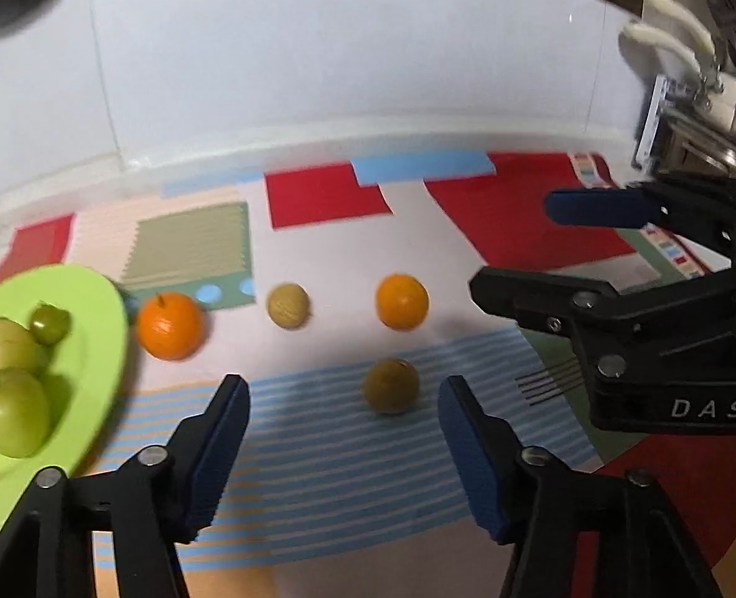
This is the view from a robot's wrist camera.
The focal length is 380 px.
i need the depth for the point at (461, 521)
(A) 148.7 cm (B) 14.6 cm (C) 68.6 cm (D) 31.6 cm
(B)
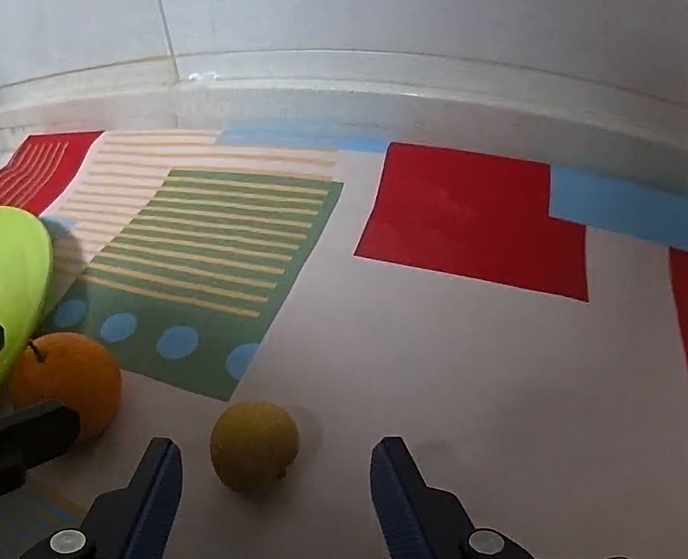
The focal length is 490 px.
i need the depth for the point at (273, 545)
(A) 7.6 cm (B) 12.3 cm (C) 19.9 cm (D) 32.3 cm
(B)
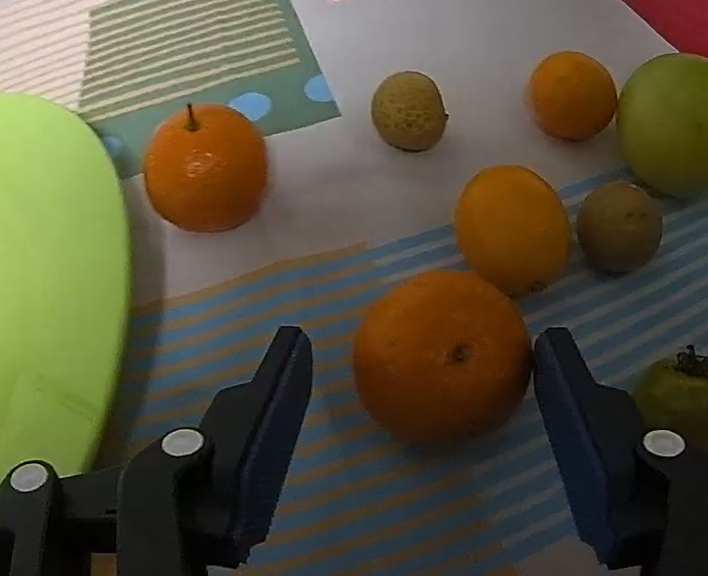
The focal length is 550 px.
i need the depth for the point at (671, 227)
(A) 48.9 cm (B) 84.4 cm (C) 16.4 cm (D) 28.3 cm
(C)
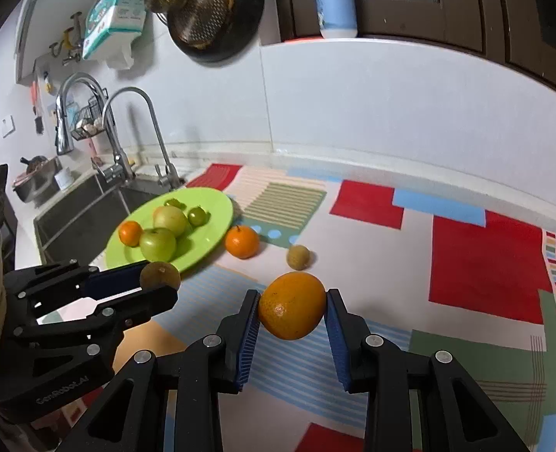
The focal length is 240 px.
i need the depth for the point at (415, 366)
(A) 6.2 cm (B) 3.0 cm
(A)
